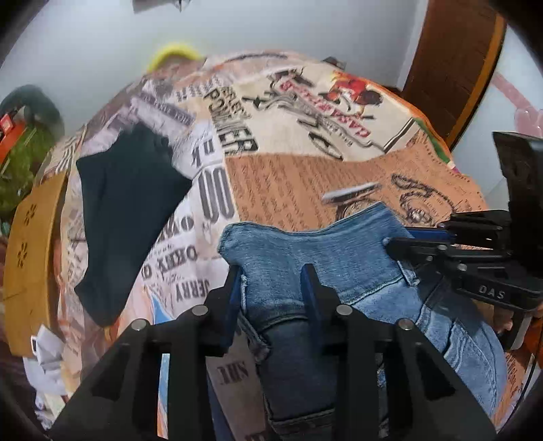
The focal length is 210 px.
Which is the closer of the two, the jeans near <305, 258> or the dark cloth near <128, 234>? The jeans
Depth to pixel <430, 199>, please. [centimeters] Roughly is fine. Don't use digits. Twenty-five centimetres
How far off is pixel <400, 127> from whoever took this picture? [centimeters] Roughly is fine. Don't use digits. Thirty-four centimetres
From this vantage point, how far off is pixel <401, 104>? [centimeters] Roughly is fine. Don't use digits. Thirty-seven centimetres
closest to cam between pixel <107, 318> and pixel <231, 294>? Pixel <231, 294>
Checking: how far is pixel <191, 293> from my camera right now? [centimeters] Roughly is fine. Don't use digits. Fifteen centimetres
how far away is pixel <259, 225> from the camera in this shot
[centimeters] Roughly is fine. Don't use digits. Fourteen centimetres
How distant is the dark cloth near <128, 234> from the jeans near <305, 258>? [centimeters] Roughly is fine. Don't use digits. Eighteen centimetres
